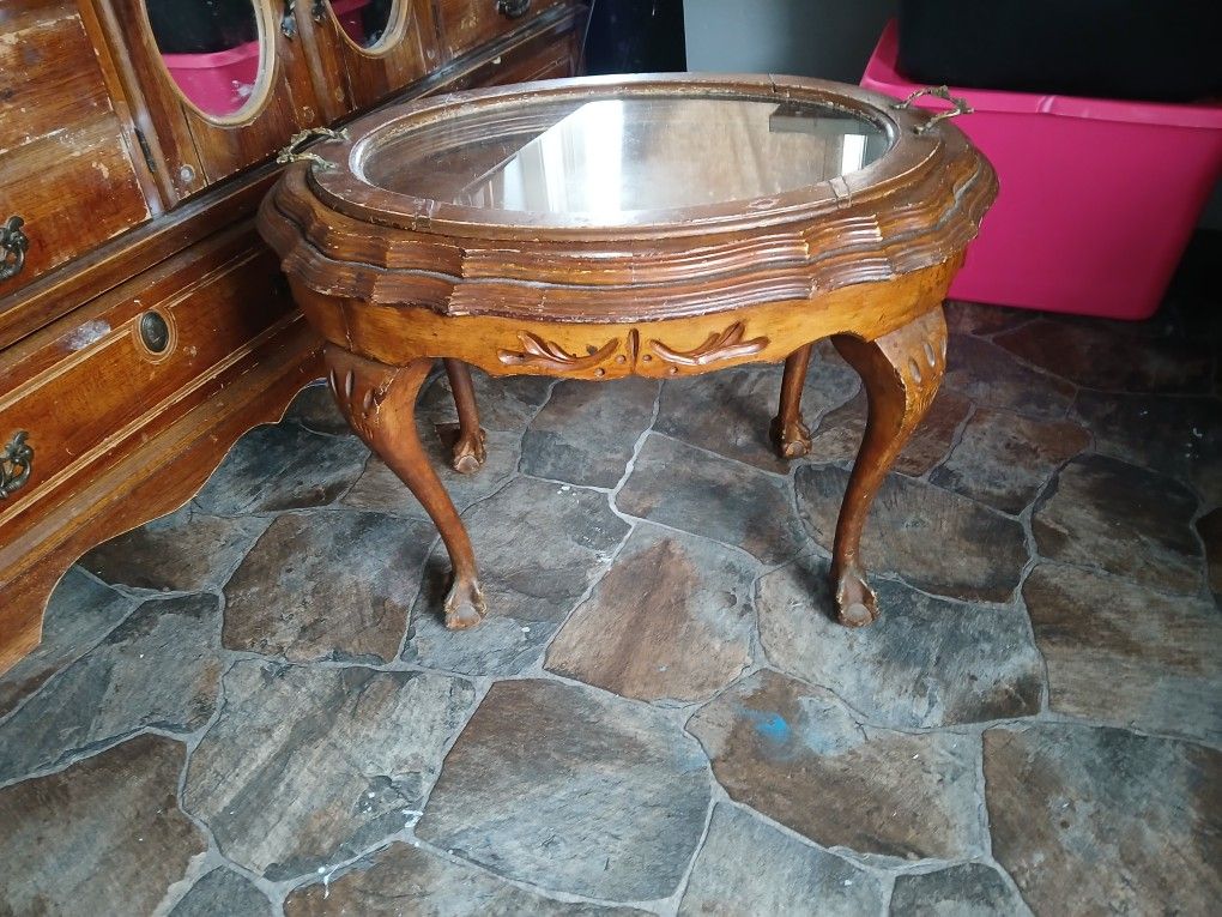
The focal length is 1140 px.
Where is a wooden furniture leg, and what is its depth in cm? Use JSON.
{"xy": [888, 433], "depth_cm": 107.1}
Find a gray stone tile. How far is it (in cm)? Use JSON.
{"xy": [572, 794], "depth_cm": 110.8}
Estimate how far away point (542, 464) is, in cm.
153.5
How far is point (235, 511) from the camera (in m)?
1.497
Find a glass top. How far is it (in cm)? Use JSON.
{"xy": [622, 155], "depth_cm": 118.2}
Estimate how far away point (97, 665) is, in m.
1.285
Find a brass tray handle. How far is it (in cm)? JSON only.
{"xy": [939, 115], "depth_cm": 109.0}
